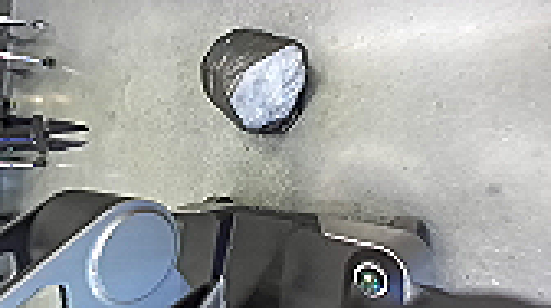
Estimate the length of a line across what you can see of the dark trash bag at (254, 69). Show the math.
Physical span: about 27.5 cm
Endpoints: (254, 31), (254, 132)
Span in the image = 132 - 31 = 101 px
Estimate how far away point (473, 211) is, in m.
0.650
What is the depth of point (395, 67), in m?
0.767
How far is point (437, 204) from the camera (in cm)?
68.8
